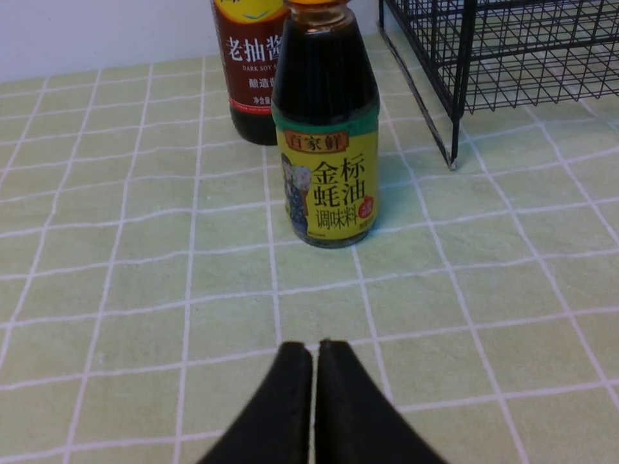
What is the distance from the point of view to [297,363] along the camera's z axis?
0.335 feet

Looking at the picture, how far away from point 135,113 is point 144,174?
92 millimetres

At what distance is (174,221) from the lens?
1.204ft

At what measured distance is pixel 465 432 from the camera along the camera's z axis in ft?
0.802

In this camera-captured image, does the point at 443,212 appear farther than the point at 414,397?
Yes

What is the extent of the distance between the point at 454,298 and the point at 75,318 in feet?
0.657

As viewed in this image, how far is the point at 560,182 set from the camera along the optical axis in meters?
0.365

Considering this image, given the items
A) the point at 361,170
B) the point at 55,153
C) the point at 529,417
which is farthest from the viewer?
the point at 55,153

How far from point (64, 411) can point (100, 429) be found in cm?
2.2

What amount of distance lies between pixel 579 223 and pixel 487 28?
265mm

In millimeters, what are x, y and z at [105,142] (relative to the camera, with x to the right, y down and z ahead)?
(-156, -68, 444)

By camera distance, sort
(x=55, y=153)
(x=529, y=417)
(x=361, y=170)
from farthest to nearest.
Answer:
(x=55, y=153)
(x=361, y=170)
(x=529, y=417)

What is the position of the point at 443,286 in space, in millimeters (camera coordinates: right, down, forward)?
(70, 29, 308)

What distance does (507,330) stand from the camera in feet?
0.928

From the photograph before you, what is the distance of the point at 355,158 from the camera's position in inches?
11.74

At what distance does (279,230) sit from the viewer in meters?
0.353

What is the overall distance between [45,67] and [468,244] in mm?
418

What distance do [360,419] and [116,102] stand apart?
0.461 meters

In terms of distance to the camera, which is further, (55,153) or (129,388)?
(55,153)

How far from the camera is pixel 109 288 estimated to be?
1.067 ft

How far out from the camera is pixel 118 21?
1.691ft

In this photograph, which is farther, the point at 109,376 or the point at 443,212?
the point at 443,212

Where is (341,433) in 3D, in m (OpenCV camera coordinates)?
(0.004, 0.028, 0.081)
